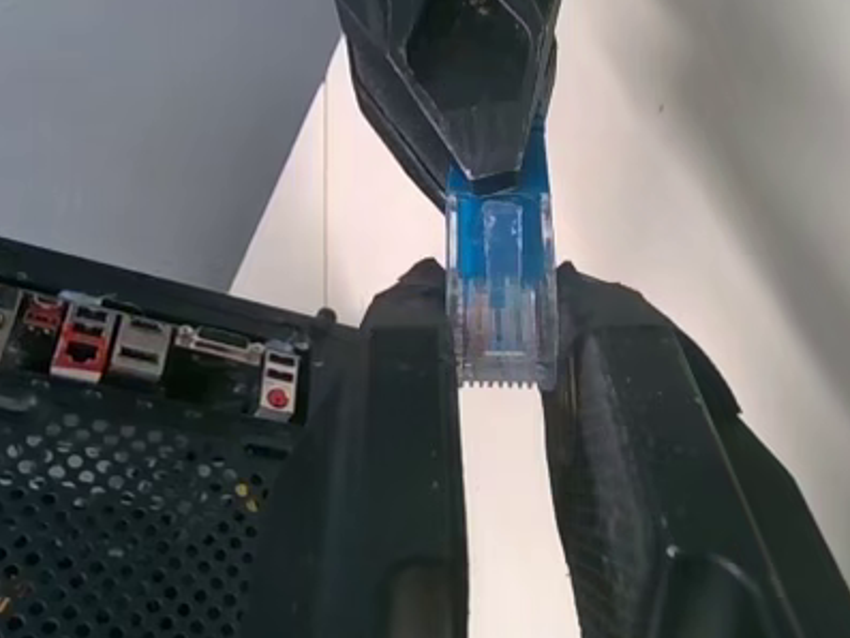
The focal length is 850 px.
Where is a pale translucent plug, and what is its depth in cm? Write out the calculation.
Location: (504, 281)
Endpoints: (448, 259), (553, 255)
Size in pixels = sqrt((553 - 448)^2 + (259 - 255)^2) = 105 px
Physical size ≈ 1.1 cm
Depth = focal length * physical size / size in pixels = 850 * 1.1 / 105 = 8.9 cm
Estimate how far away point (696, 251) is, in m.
0.20
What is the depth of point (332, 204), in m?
0.49
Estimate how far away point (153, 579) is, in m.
0.28
